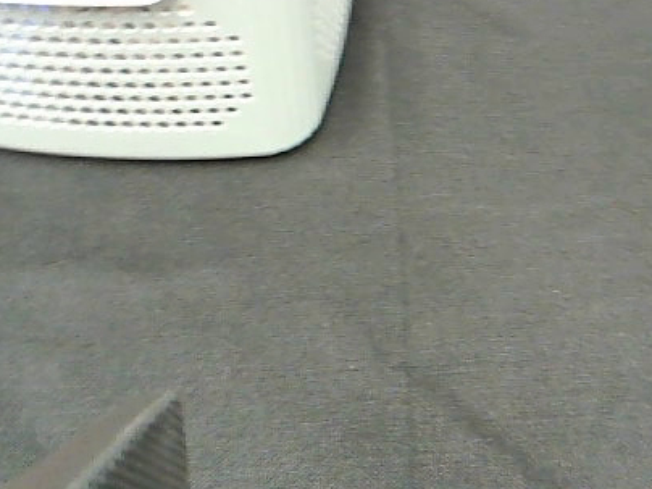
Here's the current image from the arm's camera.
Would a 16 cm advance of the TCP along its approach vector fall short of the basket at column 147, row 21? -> Yep
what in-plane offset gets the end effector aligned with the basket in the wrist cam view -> Left 14.4 cm, then up 2.9 cm
